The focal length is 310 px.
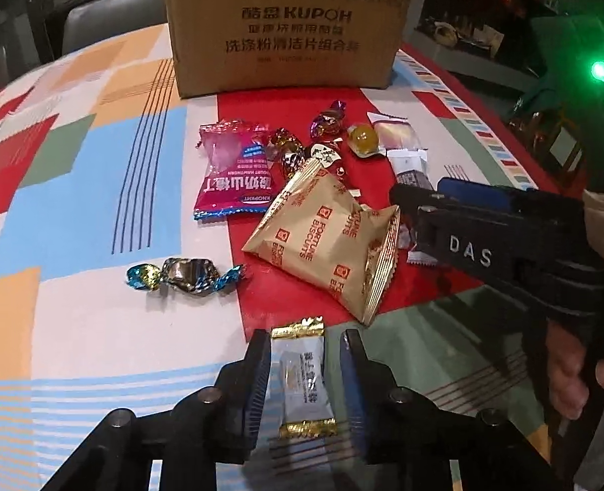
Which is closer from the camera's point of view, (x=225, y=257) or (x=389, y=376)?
(x=389, y=376)

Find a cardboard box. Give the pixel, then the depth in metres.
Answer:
(289, 28), 0.237 metres

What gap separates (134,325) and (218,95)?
0.243 meters

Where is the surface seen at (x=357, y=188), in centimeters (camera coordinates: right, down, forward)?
(4.0, -4.2, 21.7)

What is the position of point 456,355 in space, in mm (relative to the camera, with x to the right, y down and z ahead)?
(88, 62, 150)

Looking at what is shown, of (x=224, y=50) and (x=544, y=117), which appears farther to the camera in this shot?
(x=544, y=117)

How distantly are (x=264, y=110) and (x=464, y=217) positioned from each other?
23.0cm

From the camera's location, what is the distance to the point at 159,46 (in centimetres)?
39.5

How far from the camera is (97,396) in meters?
0.121

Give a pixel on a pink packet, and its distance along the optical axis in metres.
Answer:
(230,172), 0.188 metres

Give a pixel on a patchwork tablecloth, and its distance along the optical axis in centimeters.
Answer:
(61,202), 19.3 centimeters

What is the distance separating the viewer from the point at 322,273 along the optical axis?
0.500 feet

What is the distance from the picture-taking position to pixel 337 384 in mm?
139

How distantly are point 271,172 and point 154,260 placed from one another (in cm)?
10.0

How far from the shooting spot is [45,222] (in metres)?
0.180

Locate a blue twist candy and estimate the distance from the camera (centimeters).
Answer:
(185, 274), 14.7 centimeters

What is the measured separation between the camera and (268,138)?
0.207 m

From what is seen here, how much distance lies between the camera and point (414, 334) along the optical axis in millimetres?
157

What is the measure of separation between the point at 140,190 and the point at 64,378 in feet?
0.463

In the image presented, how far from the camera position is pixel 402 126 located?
0.845 ft

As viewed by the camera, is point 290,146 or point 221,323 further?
point 290,146
